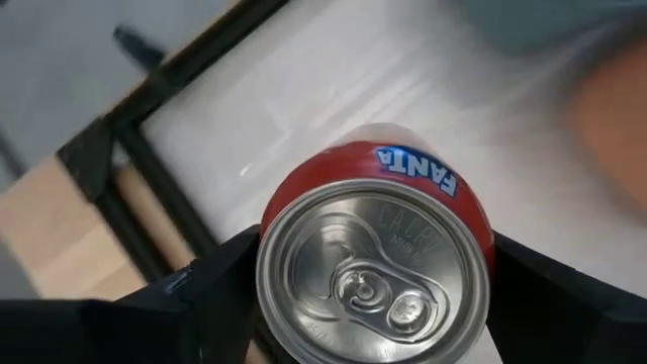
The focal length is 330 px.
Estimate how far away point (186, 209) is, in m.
0.315
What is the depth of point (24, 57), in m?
0.341
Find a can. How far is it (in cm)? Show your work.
Position in the image: (376, 252)
Endpoints: (261, 244), (492, 243)
Apparent size = sqrt((492 - 261)**2 + (244 - 243)**2) = 231 px
Actual size ~ 5.6 cm
Distance = focal length * actual size / apparent size = 330 * 5.6 / 231 = 8.0 cm
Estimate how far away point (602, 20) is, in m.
0.267
